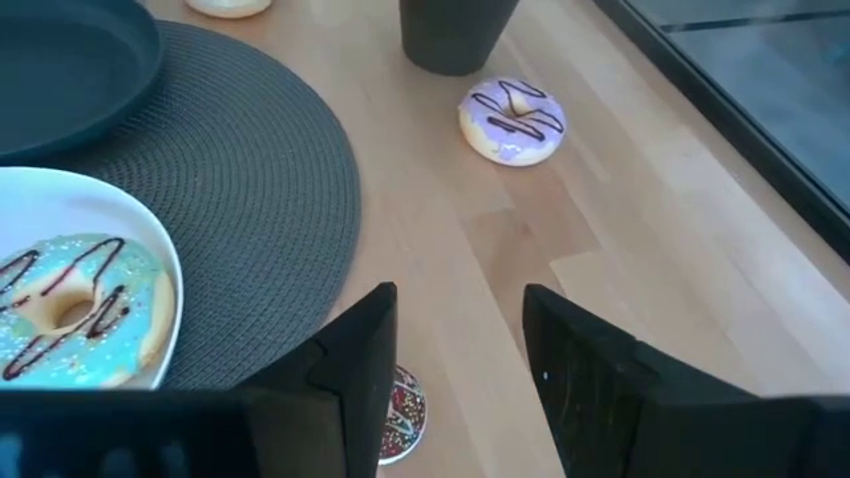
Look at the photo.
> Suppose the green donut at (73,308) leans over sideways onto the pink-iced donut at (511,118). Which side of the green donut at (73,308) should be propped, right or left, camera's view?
Right.
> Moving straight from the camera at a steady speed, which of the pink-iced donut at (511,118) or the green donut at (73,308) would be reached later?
The pink-iced donut.
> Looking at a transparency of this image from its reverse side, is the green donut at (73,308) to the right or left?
Right.
